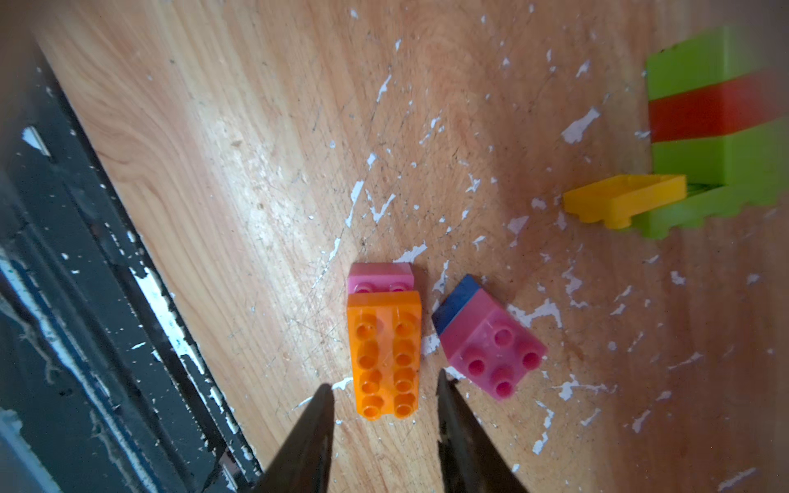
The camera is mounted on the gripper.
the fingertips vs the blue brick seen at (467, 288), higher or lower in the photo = lower
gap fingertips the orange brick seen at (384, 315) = 1.1 inches
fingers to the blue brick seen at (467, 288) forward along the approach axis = 2.1 inches
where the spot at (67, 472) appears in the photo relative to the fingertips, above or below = below
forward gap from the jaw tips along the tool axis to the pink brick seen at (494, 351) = 0.9 inches
